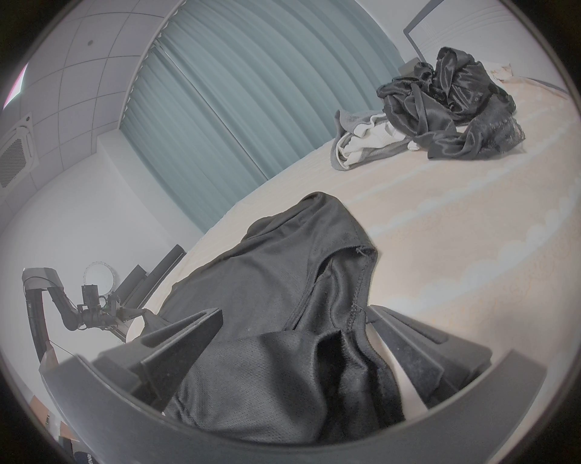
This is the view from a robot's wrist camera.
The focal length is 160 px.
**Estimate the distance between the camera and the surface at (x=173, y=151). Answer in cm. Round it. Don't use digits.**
one hundred forty-nine centimetres

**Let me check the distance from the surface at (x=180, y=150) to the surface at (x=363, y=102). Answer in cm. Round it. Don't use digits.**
two hundred centimetres

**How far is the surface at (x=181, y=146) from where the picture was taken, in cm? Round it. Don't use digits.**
one hundred forty-six centimetres

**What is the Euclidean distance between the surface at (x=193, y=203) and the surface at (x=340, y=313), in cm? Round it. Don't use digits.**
two hundred thirty-five centimetres

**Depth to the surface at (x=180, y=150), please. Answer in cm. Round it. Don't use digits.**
one hundred forty-nine centimetres

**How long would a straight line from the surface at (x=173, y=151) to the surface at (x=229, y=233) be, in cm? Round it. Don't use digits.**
one hundred eighty centimetres

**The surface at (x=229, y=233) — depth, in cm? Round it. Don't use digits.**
fifty-six centimetres

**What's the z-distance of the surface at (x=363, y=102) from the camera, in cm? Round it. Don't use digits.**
one hundred five centimetres

